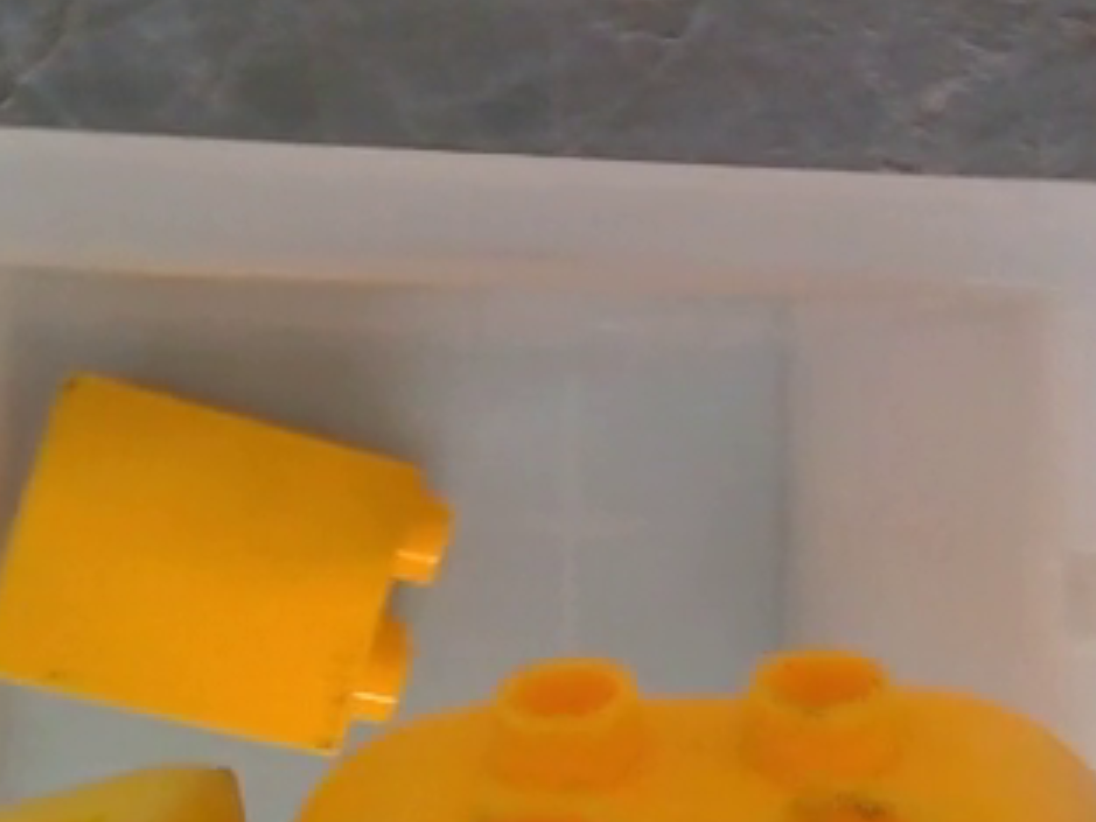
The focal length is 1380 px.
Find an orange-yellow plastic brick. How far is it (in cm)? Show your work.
Location: (197, 564)
Edges: (175, 719), (259, 423)
Span in the image = sqrt((259 - 175)**2 + (719 - 423)**2) = 308 px
Actual span ~ 3.2 cm
Depth = focal length * actual span / span in the image = 1380 * 3.2 / 308 = 14.3 cm
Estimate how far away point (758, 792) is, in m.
0.076
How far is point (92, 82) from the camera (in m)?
0.177
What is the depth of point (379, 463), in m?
0.148
